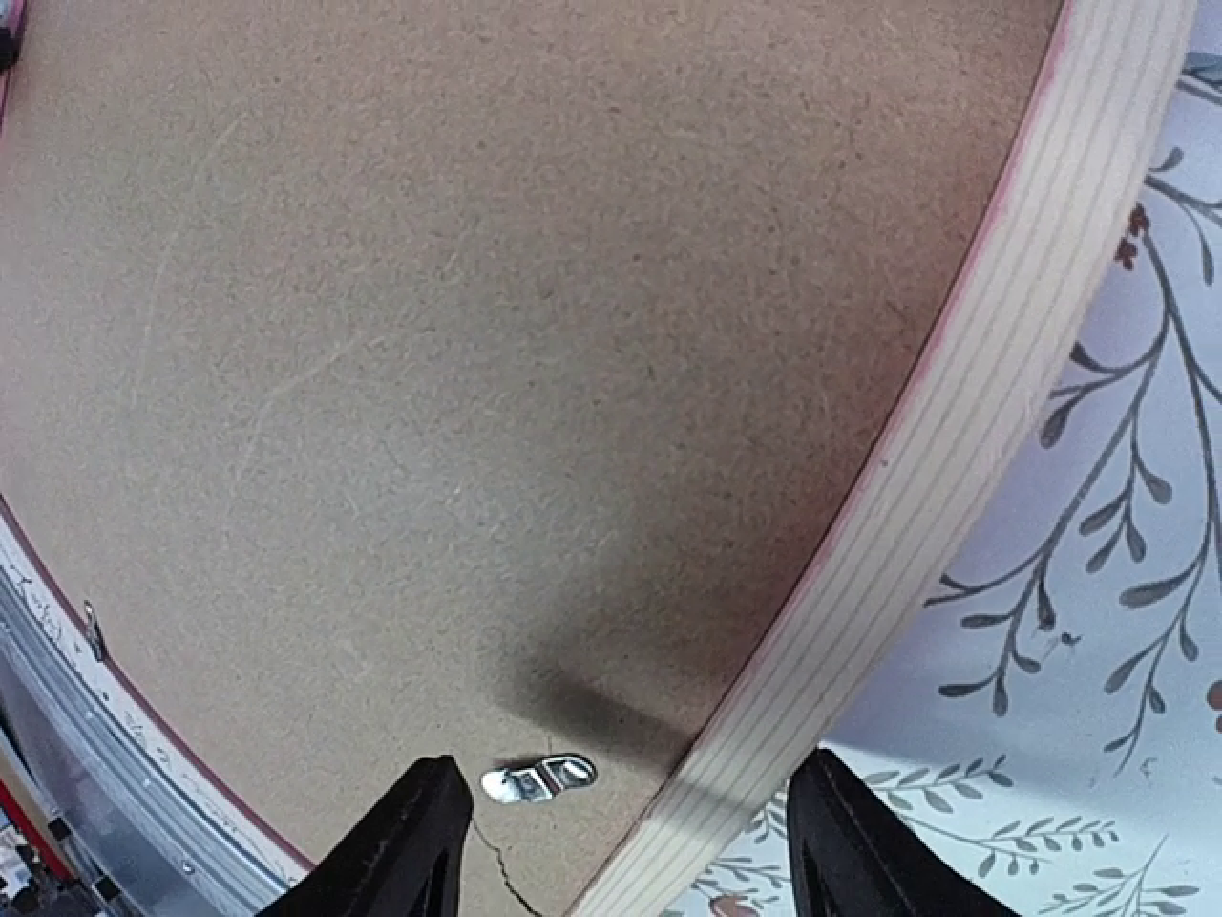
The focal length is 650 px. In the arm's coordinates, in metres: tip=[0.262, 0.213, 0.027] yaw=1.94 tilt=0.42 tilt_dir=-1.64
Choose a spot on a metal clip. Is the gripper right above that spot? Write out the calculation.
Metal clip: at (541, 782)
Spot straight below the gripper: (647, 745)
Gap right in the image ≈ -0.022 m
Gap up in the image ≈ -0.016 m
Image right, in the arm's axes = (cos(yaw), sin(yaw)) = (cos(1.94), sin(1.94)) = (-0.361, 0.933)
Image up, in the arm's axes = (-sin(yaw), cos(yaw)) = (-0.933, -0.361)
Move = gap right · image right + gap up · image up = -0.022 · (-0.361, 0.933) + (-0.016) · (-0.933, -0.361) = (0.023, -0.015) m
New position = tip + move = (0.262, 0.213) + (0.023, -0.015) = (0.285, 0.198) m
Length of the move = √(0.023² + (-0.015)²) = 0.027 m
Lined up (within 0.02 m)? 0.027 ≥ 0.02, so no
